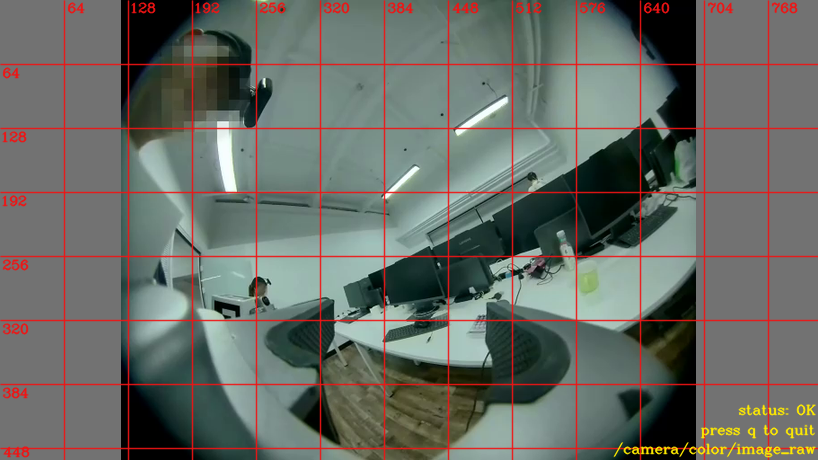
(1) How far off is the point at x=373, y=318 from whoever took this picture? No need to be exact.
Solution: Roughly 1.2 metres
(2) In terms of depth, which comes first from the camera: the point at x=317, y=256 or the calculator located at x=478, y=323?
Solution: The calculator located at x=478, y=323
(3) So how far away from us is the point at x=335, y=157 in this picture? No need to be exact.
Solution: Roughly 2.1 metres
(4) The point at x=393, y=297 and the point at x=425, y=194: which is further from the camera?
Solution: The point at x=425, y=194
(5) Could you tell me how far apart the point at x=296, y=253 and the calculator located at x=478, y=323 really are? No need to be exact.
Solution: Roughly 3.1 metres
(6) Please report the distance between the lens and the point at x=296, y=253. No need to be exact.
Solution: Roughly 2.2 metres
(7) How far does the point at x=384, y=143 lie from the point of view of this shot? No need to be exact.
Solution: Roughly 2.4 metres
